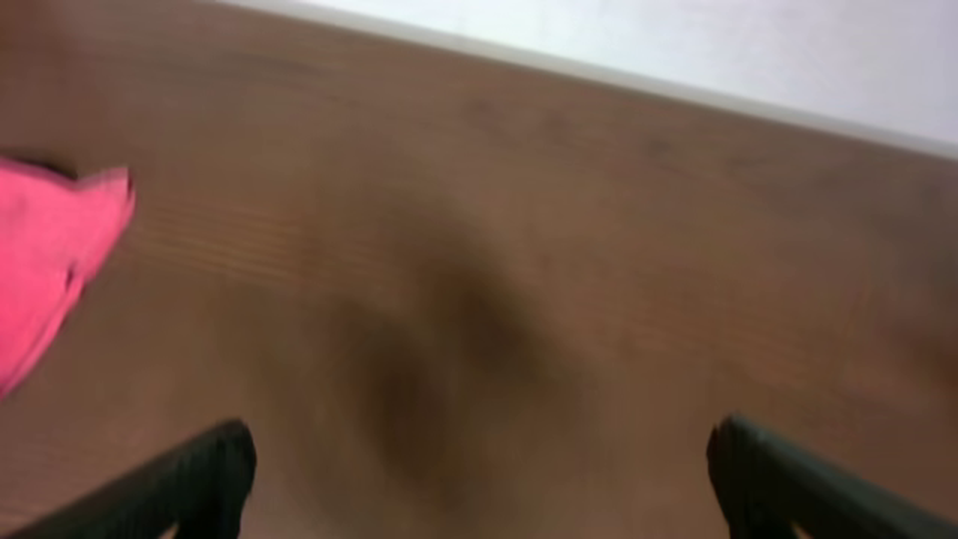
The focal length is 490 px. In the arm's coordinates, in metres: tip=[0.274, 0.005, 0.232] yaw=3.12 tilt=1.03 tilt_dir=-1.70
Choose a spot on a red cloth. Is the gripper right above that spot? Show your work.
Red cloth: pixel (65, 217)
Where the gripper would land: (412, 530)
Offset right in the picture ≈ -0.273 m
Offset up in the picture ≈ 0.198 m
Picture right, in the arm's axes = (cos(yaw), sin(yaw)) = (cos(3.12), sin(3.12)) = (-1.000, 0.022)
Picture up, in the arm's axes = (-sin(yaw), cos(yaw)) = (-0.022, -1.000)
Move = offset right * picture right + offset up * picture up = -0.273 * (-1.000, 0.022) + 0.198 * (-0.022, -1.000) = (0.269, -0.204) m
Target = tip + move = (0.274, 0.005) + (0.269, -0.204) = (0.543, -0.199) m
Distance to move = sqrt(0.269^2 + (-0.204)^2) = 0.338 m
Lined up (within 0.02 m)? 0.338 >= 0.02, so no
